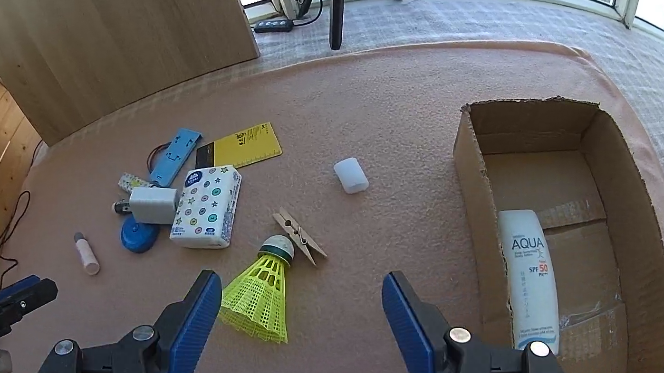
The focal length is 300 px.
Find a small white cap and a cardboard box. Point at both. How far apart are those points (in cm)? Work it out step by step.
Small white cap: at (350, 176), depth: about 24.5 cm
Cardboard box: at (470, 174), depth: about 19.0 cm
Difference in the image plane: about 8.3 cm
Depth difference = 24.5 - 19.0 = 5.5 cm
Straight-line distance = sqrt(difference in the image plane^2 + depth difference^2) = sqrt(8.3^2 + 5.5^2) = 10.0 cm
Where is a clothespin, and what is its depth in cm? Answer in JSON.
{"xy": [299, 236], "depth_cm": 23.2}
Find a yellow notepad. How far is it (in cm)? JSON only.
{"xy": [247, 148], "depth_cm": 30.4}
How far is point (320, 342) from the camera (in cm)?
19.8
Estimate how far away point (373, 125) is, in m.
0.279
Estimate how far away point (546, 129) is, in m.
0.192
